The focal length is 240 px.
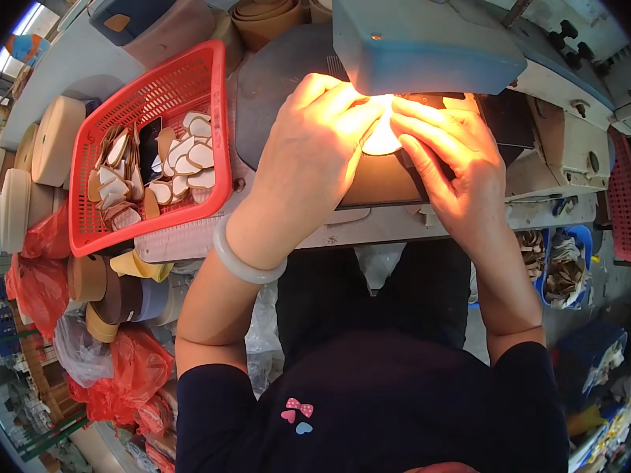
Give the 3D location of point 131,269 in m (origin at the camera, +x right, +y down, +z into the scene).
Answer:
(-0.535, 0.088, 0.551)

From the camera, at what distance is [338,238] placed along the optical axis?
384 mm

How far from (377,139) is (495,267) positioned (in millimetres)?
160

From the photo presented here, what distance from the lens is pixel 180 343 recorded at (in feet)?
0.80

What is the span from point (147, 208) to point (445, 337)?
62.4 cm

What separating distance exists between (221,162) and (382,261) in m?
0.96

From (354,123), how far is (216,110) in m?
0.21

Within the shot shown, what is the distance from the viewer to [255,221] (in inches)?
6.44

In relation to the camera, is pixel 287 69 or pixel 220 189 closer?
pixel 287 69

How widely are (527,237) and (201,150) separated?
1.25 meters

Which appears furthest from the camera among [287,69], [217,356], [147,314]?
[147,314]

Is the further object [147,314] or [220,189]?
[147,314]

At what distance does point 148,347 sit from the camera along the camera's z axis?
67.3 centimetres

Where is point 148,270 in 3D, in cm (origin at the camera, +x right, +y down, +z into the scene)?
(-46.2, 8.8, 55.4)

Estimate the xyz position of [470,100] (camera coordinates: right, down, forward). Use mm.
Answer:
(164, -148, 191)

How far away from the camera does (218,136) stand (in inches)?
10.51

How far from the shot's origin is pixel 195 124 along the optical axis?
1.229 ft

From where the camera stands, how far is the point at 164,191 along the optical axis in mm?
382

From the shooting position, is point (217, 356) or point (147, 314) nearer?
point (217, 356)

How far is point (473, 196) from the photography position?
5.88 inches

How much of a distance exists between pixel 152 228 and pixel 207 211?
0.10 metres

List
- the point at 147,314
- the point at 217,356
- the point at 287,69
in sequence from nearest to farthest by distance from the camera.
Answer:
the point at 287,69
the point at 217,356
the point at 147,314

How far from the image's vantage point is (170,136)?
38.5cm
